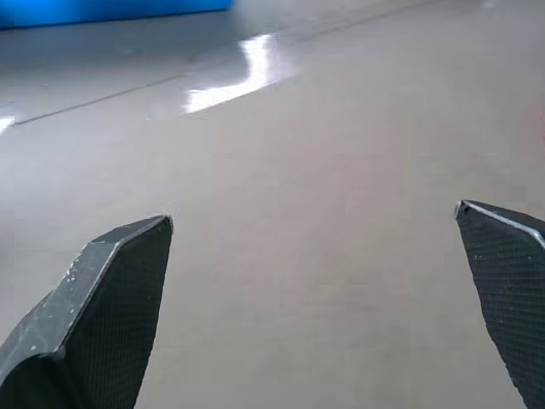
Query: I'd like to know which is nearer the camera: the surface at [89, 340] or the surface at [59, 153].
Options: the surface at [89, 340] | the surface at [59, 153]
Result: the surface at [89, 340]
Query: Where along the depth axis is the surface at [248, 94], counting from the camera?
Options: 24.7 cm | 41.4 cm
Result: 24.7 cm
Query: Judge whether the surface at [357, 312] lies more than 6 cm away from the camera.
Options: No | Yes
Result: Yes
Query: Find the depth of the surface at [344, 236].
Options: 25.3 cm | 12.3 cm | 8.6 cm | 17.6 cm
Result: 17.6 cm
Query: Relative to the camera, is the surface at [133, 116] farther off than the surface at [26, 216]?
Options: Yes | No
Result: Yes
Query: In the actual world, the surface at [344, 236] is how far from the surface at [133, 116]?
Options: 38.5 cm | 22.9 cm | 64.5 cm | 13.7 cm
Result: 13.7 cm
